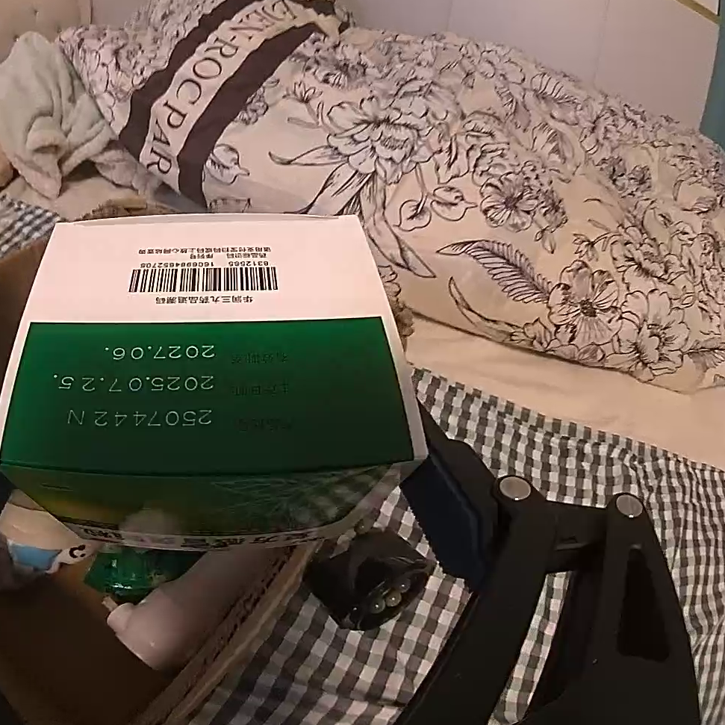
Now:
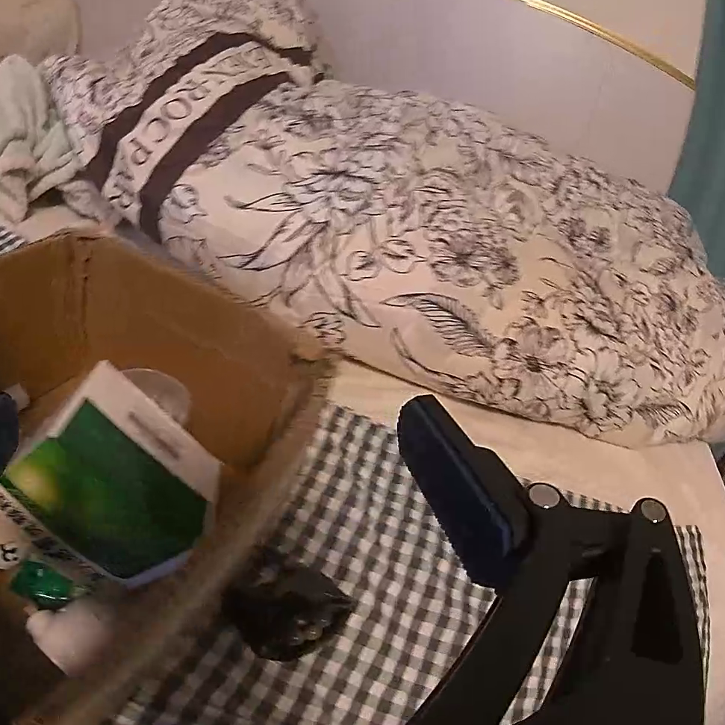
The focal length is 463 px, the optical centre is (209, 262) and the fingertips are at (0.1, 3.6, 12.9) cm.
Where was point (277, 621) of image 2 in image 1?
[358, 588]
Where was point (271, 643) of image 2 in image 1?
[352, 612]
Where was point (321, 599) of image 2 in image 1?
[399, 564]
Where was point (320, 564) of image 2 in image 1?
[396, 527]
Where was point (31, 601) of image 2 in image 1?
[109, 594]
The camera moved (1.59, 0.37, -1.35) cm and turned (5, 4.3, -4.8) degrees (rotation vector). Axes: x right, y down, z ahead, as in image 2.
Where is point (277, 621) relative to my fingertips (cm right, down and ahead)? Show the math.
Match in image 1: (358, 588)
Lens distortion: too large to triangulate
Depth ~ 22.0 cm
Right of the camera ~ 4.2 cm
Down from the camera ~ 22.2 cm
Offset = (right, down, depth) - fingertips = (4.2, 22.2, 22.0) - (0.1, 3.6, 12.9) = (4.1, 18.6, 9.1) cm
Would the fingertips close on that exact spot? no
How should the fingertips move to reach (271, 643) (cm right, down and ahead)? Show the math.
Match in image 1: (352, 612)
Lens distortion: too large to triangulate
Depth ~ 21.0 cm
Right of the camera ~ 3.8 cm
Down from the camera ~ 23.4 cm
Offset = (right, down, depth) - fingertips = (3.8, 23.4, 21.0) - (0.1, 3.6, 12.9) = (3.7, 19.8, 8.1) cm
Would the fingertips close on that exact spot? no
